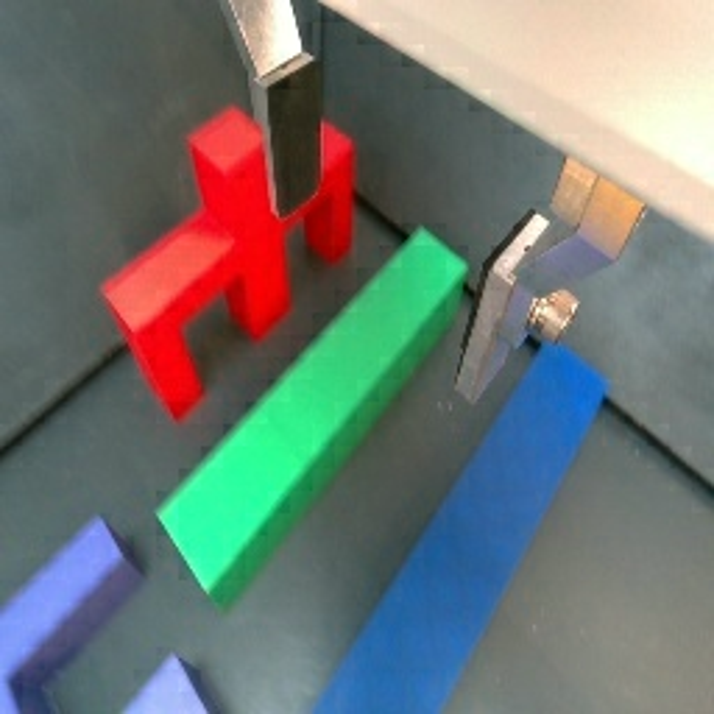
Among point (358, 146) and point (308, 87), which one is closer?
point (308, 87)

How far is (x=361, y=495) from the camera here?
24.3 cm

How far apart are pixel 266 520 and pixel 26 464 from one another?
0.153 meters

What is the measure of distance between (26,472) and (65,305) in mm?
75

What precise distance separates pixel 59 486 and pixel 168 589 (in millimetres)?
81

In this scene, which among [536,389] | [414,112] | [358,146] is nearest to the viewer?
[536,389]

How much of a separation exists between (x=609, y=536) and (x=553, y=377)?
7.2 centimetres

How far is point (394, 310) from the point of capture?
0.254 metres

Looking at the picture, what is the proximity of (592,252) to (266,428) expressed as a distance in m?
0.160

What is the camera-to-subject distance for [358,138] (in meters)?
0.356

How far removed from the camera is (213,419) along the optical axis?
0.858ft

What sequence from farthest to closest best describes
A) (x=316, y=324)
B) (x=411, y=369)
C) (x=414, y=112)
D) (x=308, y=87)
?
(x=414, y=112)
(x=316, y=324)
(x=411, y=369)
(x=308, y=87)

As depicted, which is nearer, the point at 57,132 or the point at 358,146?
the point at 57,132

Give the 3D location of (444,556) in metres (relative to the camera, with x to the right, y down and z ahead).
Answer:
(0.042, 0.065, 0.192)

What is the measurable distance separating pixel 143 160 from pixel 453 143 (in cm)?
20.8

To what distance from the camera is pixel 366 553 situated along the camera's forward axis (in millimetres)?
229

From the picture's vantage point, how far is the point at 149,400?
0.266 meters

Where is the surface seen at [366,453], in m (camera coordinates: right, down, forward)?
(0.011, 0.041, 0.254)

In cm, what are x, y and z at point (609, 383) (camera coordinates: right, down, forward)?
(16.1, 1.1, 26.7)

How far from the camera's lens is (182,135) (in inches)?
11.55

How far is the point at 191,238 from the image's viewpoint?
0.767ft

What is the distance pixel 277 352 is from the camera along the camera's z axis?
28.4cm

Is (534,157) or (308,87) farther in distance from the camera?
(534,157)
